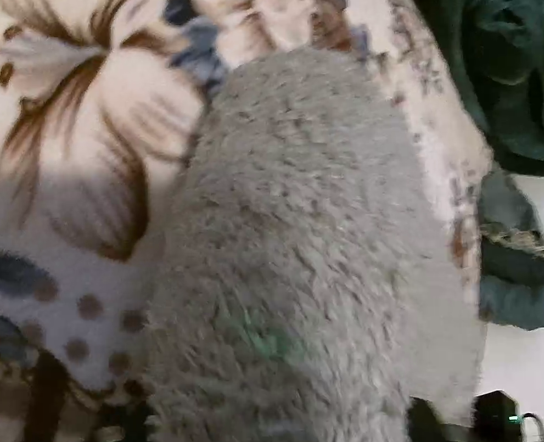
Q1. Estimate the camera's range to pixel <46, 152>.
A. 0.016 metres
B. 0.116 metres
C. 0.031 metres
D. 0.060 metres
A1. B

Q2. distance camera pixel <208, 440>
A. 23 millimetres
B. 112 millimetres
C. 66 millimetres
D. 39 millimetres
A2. C

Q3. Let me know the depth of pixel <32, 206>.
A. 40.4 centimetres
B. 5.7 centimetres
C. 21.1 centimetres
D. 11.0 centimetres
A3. D

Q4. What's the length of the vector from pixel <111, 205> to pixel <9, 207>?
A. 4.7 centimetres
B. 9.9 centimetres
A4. A

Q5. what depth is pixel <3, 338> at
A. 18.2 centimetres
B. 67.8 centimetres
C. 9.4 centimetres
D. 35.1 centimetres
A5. C

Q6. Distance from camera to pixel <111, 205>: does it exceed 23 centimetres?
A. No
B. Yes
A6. A

